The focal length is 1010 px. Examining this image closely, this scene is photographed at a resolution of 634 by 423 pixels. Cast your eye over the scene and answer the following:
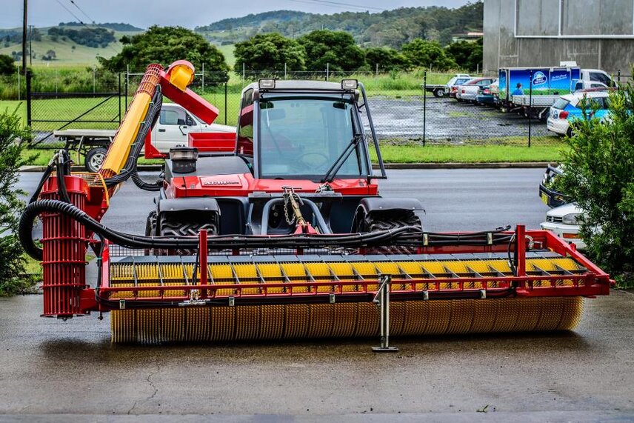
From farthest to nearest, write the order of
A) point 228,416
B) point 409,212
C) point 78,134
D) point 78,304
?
point 78,134 > point 409,212 > point 78,304 > point 228,416

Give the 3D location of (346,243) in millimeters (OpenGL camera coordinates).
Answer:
(250, -272, -8672)

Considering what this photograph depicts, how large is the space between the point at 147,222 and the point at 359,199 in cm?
254

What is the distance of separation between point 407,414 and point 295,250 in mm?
2874

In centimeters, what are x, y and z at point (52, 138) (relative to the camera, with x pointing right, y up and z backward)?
(-934, 256, -3578)

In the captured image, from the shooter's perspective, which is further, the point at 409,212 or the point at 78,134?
the point at 78,134

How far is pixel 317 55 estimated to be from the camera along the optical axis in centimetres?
7606

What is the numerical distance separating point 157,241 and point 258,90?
11.2ft

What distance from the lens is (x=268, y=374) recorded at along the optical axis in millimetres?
7965

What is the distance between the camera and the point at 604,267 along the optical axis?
38.9ft

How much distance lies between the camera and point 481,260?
9.27m

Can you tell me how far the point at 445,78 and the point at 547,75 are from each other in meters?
26.4

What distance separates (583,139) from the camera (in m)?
12.0

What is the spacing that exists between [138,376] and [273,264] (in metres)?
1.63

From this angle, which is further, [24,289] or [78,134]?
[78,134]

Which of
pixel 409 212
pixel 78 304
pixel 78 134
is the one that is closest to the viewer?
pixel 78 304

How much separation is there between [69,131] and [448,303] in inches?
769

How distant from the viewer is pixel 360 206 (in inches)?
412

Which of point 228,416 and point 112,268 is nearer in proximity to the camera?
point 228,416

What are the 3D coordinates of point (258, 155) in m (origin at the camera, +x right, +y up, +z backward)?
(-0.65, 0.62, -11.12)

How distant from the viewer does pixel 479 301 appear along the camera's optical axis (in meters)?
8.93

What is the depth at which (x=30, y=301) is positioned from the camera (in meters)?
10.8

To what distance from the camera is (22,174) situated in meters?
26.0
